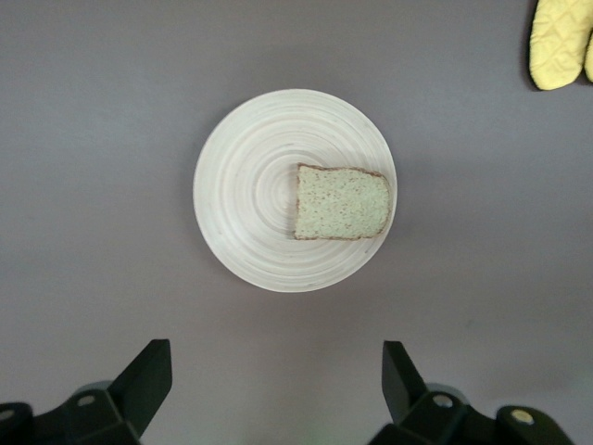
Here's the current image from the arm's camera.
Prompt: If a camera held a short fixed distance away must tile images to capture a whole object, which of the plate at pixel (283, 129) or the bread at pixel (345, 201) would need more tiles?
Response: the plate

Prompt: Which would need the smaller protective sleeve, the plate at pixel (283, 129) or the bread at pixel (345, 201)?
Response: the bread

